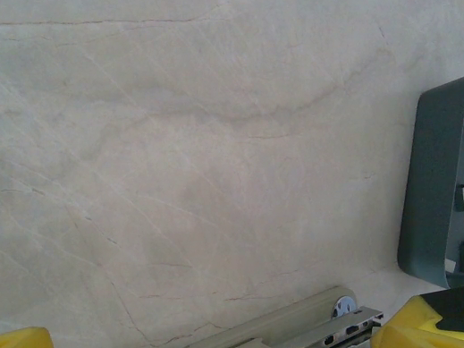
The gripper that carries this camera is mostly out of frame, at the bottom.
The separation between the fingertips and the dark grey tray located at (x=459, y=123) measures 29.3 cm.
